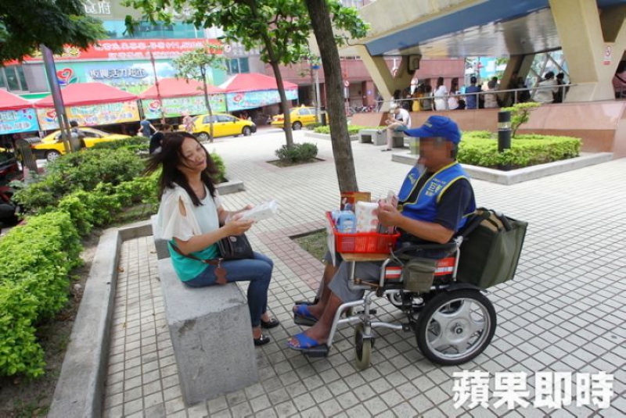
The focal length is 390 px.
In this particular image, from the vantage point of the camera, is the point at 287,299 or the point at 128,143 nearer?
the point at 287,299

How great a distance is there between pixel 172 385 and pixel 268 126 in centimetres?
3195

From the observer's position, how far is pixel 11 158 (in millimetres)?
9359

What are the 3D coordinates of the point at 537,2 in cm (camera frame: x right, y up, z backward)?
(564, 520, -982)

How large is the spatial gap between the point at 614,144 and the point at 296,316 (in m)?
9.17

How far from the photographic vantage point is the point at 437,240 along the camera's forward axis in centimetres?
238

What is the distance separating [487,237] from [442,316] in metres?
0.62

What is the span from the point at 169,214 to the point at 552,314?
123 inches

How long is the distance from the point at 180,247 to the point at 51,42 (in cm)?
648

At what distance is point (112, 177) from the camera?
23.0 feet

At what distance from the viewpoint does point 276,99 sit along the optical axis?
1232 inches

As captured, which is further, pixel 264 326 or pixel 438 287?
pixel 264 326

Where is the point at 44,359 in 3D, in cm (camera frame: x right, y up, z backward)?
(-194, -110, -283)

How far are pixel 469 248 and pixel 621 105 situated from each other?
347 inches

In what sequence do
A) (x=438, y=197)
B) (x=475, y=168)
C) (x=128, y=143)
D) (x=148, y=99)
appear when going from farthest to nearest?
(x=148, y=99), (x=128, y=143), (x=475, y=168), (x=438, y=197)

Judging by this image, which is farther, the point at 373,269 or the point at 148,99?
the point at 148,99

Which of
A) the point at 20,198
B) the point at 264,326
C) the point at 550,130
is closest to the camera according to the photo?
the point at 264,326

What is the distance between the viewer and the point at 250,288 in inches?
116

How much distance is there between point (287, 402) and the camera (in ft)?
8.21

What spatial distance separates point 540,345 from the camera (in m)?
2.87

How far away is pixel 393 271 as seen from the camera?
2.59m

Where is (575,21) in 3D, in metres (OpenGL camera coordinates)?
(6.32, 4.52, -9.40)

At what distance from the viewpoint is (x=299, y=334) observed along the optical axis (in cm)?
294
